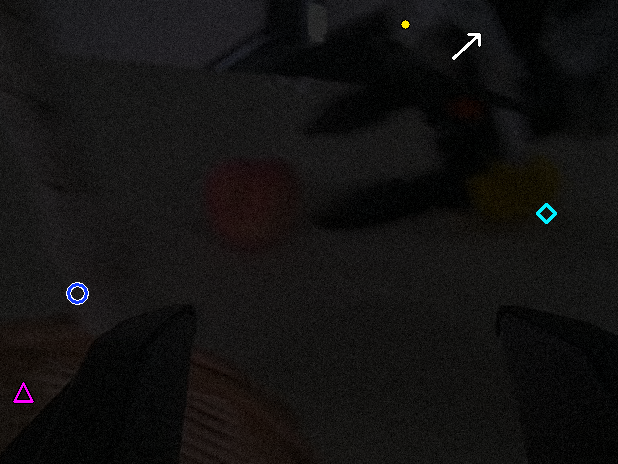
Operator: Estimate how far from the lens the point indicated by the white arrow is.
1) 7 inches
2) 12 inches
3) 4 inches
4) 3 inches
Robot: 2)
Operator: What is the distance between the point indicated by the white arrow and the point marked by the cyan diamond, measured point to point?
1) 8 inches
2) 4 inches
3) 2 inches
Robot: 1)
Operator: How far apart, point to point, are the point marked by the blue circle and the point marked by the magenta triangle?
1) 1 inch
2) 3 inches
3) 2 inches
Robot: 3)
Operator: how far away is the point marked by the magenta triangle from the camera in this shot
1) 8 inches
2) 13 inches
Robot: 1)
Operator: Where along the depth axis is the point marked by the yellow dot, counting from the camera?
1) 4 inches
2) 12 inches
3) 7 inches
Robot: 2)
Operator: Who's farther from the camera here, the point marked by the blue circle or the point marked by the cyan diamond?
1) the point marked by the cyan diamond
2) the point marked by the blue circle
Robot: 1)
